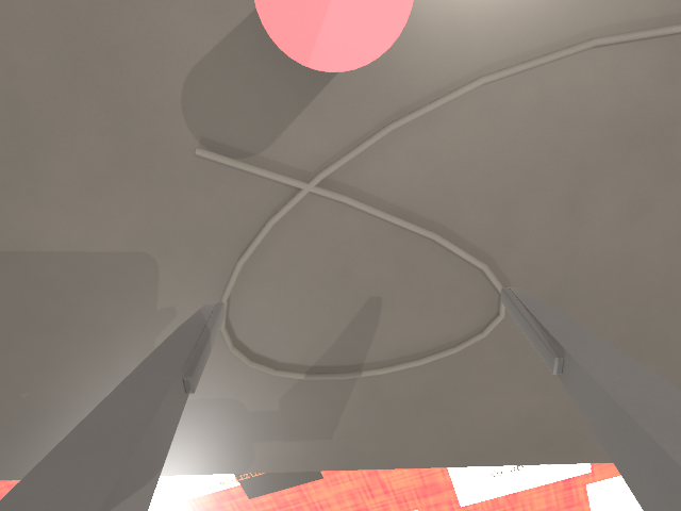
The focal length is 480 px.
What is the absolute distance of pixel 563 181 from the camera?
21.0cm

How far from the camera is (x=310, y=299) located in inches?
9.02

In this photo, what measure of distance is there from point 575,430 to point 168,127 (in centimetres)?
26.1

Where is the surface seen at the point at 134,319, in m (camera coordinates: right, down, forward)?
(-0.099, 0.031, 0.230)

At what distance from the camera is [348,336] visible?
0.782ft

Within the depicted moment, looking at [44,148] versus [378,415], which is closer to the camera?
[44,148]

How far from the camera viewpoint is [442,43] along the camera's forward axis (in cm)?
18.6

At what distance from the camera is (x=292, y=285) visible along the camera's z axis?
22.6 cm

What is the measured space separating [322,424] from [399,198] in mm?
131

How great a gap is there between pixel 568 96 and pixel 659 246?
8.7 cm

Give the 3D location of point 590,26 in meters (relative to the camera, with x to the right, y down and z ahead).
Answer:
(0.097, -0.089, 0.186)

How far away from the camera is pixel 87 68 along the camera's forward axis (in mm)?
185

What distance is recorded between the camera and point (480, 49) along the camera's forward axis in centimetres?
18.8

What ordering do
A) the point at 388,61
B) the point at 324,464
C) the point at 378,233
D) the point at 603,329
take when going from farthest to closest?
the point at 324,464
the point at 603,329
the point at 378,233
the point at 388,61

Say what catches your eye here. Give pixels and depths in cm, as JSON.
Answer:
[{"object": "cylinder", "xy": [334, 30], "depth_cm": 10.7}]

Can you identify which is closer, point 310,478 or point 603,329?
point 603,329

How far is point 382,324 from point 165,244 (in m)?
0.11

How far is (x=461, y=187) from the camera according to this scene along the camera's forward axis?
21.0 cm
